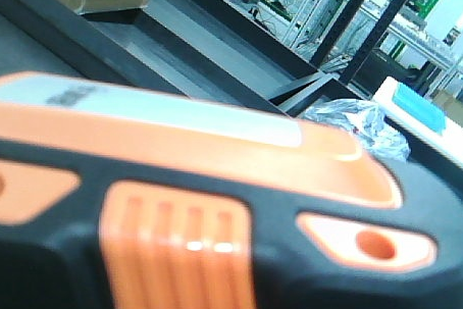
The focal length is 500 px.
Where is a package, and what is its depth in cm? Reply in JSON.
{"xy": [360, 117], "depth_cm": 150.6}
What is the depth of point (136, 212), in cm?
6.4
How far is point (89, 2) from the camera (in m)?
0.852
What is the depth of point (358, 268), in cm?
6.1
